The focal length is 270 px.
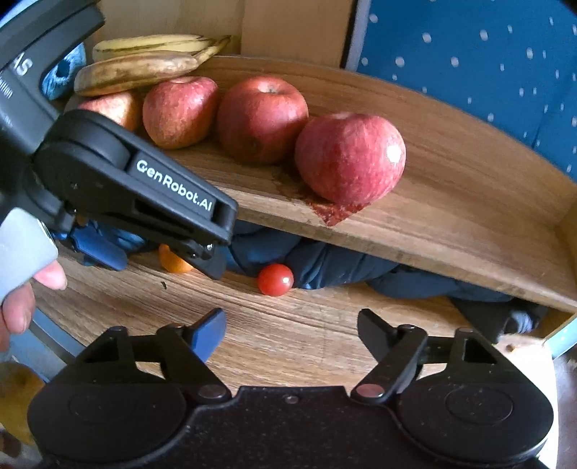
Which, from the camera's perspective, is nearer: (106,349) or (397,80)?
(106,349)

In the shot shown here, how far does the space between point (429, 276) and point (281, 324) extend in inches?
4.72

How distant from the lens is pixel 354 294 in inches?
8.35

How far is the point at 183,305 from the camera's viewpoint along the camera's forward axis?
0.187 meters

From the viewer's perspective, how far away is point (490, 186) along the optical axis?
0.202m

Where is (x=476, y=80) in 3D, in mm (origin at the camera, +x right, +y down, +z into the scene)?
(152, -138, 149)

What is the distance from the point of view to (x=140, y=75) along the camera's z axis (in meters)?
0.141

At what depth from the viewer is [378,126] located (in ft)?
0.450

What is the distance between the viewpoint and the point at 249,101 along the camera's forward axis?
0.515 feet

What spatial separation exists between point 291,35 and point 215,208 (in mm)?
180

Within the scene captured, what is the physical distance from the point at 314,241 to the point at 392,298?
8.6 centimetres

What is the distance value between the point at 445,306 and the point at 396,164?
145mm

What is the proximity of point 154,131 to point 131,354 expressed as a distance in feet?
0.568

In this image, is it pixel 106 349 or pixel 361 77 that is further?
pixel 361 77

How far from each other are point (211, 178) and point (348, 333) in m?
0.150

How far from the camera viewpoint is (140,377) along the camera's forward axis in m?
0.055

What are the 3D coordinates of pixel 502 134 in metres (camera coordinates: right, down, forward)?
(0.186, -0.101, 0.167)

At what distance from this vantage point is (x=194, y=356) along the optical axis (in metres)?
0.071

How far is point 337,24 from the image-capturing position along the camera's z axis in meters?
0.157

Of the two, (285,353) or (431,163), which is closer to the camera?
(285,353)

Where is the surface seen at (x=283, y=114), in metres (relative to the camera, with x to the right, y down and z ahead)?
(-0.006, -0.087, 0.159)
